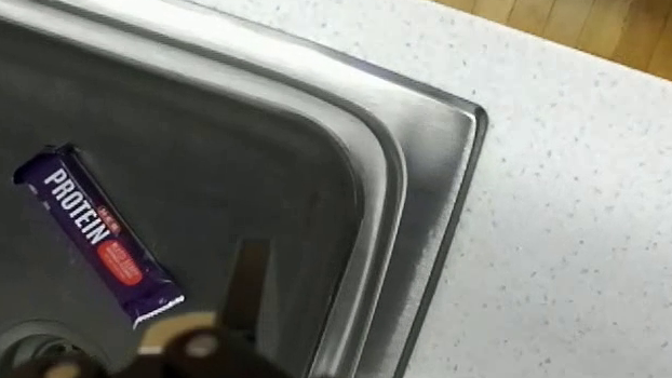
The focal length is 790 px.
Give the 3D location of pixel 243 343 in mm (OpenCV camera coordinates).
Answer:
(-13, 23, 115)

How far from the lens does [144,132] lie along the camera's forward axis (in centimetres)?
55.7

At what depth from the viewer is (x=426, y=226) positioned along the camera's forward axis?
1.403ft

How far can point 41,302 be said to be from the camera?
596mm

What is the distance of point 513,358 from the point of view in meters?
0.446

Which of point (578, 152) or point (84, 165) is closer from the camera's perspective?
point (578, 152)

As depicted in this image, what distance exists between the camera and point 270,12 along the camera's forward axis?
1.345 ft

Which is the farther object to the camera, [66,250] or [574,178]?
[66,250]

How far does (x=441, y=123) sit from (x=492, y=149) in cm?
3.1

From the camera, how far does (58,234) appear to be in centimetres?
58.1

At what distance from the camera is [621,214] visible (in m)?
0.423

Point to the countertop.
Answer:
(569, 270)

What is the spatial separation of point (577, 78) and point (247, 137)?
23.8 cm

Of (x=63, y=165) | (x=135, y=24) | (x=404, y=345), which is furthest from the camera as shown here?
(x=63, y=165)

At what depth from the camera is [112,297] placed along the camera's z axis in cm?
59.0

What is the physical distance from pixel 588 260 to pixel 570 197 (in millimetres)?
37

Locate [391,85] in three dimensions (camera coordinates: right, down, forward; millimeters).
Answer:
(29, -54, 412)
